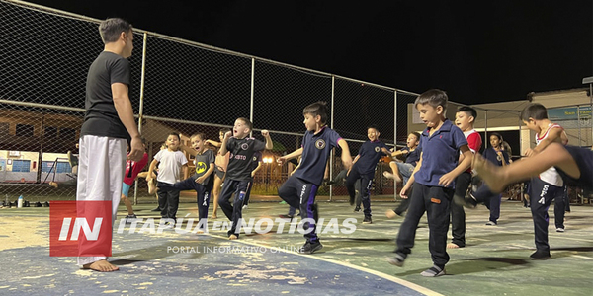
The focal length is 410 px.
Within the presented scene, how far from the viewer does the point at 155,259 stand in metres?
3.51

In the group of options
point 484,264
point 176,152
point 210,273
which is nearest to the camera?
point 210,273

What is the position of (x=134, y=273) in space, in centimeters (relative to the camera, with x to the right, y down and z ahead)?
(-116, 91, 297)

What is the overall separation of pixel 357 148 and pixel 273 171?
4890 millimetres

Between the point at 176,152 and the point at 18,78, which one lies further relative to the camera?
the point at 18,78

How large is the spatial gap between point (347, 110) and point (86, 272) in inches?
547

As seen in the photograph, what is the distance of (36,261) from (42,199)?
1025cm

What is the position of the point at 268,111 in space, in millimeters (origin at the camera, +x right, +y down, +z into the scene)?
(-867, -1111, 12688)

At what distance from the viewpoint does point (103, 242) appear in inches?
120

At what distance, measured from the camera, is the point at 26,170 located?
19.1m

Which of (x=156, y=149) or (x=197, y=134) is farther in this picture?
(x=156, y=149)

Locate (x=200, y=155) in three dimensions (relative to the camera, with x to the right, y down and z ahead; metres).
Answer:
(-1.66, 0.13, 7.08)

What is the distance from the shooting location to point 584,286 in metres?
2.98

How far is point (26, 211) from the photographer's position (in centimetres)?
789

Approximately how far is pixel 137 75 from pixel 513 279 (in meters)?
9.02

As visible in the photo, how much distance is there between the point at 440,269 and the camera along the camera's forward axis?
3223 millimetres

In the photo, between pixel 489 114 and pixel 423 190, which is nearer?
pixel 423 190

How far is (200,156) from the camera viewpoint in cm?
704

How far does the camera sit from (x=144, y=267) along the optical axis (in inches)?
125

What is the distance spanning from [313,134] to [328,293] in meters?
2.31

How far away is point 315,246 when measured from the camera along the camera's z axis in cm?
413

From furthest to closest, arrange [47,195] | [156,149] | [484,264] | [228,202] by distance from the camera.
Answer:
1. [156,149]
2. [47,195]
3. [228,202]
4. [484,264]

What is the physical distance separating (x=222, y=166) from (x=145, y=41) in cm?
413
